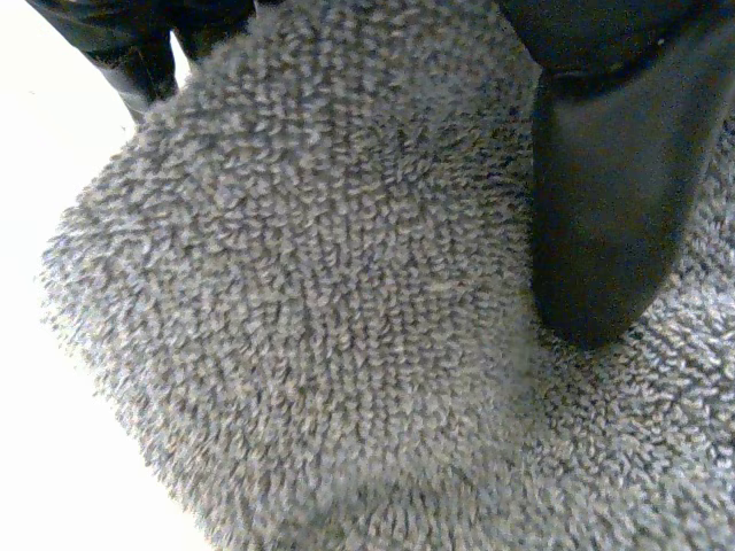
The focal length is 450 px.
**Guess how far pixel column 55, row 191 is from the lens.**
Looking through the camera, pixel column 55, row 191 is about 20.5 in away.

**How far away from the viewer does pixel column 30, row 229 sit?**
From where the picture was taken, pixel column 30, row 229 is about 20.0 in away.

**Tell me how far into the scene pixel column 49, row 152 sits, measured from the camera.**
Relative to the camera, pixel column 49, row 152 sits at a depth of 20.2 in.

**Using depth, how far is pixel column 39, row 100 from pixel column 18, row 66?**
A string stretched from pixel column 39, row 100 to pixel column 18, row 66 would measure 1.4 in.

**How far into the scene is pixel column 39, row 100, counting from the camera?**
Pixel column 39, row 100 has a depth from the camera of 19.8 in.

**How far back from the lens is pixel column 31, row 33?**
From the viewpoint of this photo, pixel column 31, row 33 is 19.4 in away.

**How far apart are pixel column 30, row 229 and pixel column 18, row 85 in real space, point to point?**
The distance of pixel column 30, row 229 from pixel column 18, row 85 is about 6.1 in.

